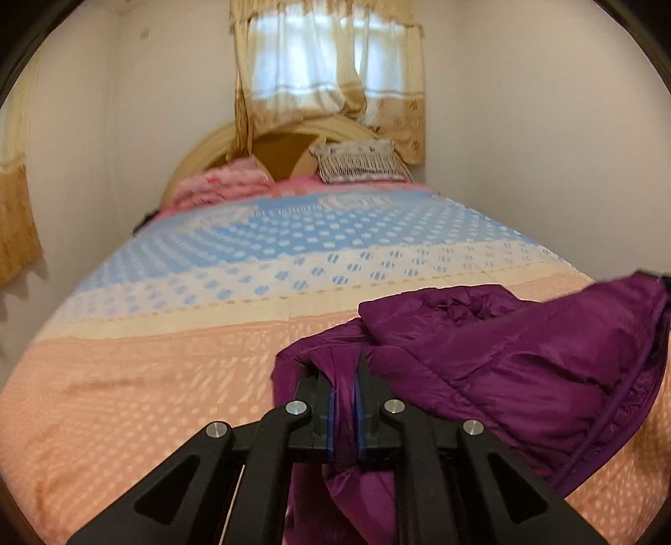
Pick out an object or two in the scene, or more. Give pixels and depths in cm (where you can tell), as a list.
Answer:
- headboard (218, 143): 144.5 cm
- purple jacket (494, 369)
- bedspread (168, 376): 27.5 cm

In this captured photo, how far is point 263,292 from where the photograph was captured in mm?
454

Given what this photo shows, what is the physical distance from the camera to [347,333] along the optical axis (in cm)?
32.1

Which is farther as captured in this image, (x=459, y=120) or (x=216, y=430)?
(x=459, y=120)

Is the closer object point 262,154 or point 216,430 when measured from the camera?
point 216,430

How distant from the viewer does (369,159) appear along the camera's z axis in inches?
59.99

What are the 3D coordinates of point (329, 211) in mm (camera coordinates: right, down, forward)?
(-27, -270, 894)

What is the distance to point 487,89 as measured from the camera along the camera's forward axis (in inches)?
50.65

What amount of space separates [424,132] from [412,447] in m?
2.114

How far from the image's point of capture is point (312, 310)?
16.01 inches

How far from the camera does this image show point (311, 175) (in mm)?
1659

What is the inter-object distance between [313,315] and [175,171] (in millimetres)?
1802

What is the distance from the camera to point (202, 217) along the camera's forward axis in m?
0.976

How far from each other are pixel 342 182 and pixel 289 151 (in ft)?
1.615

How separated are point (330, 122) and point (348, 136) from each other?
0.163m

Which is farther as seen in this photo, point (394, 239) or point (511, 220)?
point (511, 220)

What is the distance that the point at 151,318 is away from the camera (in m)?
0.388

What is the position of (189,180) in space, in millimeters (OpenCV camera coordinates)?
(-827, -601, 1185)
